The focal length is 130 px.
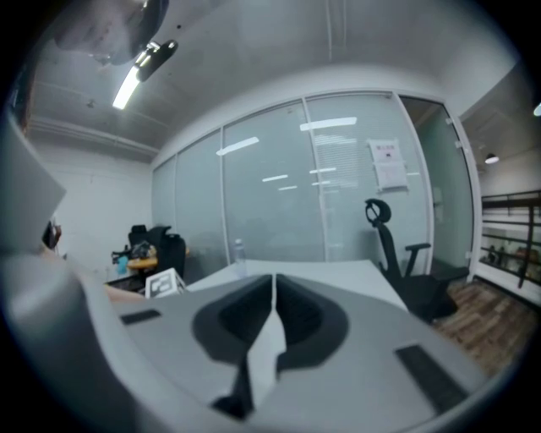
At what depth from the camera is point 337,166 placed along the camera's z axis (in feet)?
3.405

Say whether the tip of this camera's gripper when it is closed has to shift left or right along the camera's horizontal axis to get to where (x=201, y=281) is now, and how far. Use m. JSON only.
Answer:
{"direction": "left", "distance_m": 0.433}

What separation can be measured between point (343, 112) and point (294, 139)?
1.980 feet

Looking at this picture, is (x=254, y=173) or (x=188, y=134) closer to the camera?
(x=254, y=173)

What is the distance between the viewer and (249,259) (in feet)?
4.379

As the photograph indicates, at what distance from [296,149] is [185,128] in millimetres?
2128

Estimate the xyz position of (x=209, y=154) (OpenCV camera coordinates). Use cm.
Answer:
(-89.1, -81.3, 153.8)

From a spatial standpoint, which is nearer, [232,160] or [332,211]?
[332,211]

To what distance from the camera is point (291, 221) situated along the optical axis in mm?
1183

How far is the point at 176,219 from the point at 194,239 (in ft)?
1.877

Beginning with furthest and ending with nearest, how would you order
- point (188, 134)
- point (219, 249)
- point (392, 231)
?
1. point (188, 134)
2. point (219, 249)
3. point (392, 231)

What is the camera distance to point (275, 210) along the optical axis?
1.231 m

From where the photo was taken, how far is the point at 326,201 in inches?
42.39

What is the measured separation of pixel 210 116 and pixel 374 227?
2440 mm

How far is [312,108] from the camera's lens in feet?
3.579

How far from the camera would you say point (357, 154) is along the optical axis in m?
0.972

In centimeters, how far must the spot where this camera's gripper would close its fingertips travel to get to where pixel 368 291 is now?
57.8

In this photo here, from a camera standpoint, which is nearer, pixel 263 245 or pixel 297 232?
pixel 297 232

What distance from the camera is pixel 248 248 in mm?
1340

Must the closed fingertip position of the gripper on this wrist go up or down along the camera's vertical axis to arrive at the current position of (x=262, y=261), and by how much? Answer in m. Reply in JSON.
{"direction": "down", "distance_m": 0.329}

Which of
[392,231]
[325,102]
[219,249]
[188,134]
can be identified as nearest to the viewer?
[392,231]

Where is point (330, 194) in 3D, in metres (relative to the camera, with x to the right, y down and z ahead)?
(0.501, -0.174, 1.064)

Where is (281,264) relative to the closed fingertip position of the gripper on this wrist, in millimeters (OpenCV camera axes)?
(56, 315, 780)

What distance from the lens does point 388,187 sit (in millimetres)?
884

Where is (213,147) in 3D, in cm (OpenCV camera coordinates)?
(-82.6, -89.7, 151.5)

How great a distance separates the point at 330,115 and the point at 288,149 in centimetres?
57.5

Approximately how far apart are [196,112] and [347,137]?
2444mm
